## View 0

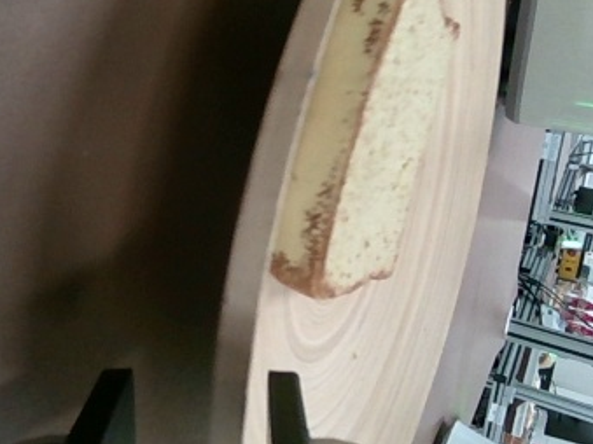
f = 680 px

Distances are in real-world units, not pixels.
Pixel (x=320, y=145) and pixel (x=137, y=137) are 1.9 inches apart.
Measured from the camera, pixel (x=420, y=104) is 9.4 inches away.
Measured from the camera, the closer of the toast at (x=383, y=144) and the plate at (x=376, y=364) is the toast.
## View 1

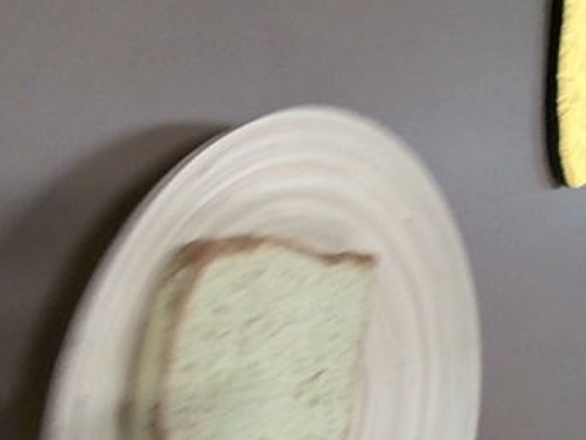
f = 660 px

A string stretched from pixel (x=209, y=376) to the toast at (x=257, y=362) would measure 1.1 inches.
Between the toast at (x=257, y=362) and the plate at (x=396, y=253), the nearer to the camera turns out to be the toast.
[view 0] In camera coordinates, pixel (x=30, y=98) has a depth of 5.2 inches.
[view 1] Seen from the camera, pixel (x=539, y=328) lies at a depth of 24.1 inches.
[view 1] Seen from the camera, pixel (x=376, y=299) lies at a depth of 15.1 inches.
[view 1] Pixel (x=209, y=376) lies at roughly 10.4 inches from the camera.
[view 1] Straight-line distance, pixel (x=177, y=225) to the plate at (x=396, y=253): 6.6 inches.
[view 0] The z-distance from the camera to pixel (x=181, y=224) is 7.7 inches.
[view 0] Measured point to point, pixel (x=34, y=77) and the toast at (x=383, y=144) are 4.3 inches apart.
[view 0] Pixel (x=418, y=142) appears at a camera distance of 10.1 inches.
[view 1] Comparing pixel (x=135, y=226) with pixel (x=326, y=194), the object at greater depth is pixel (x=326, y=194).
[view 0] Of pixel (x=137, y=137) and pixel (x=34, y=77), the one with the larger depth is pixel (x=137, y=137).
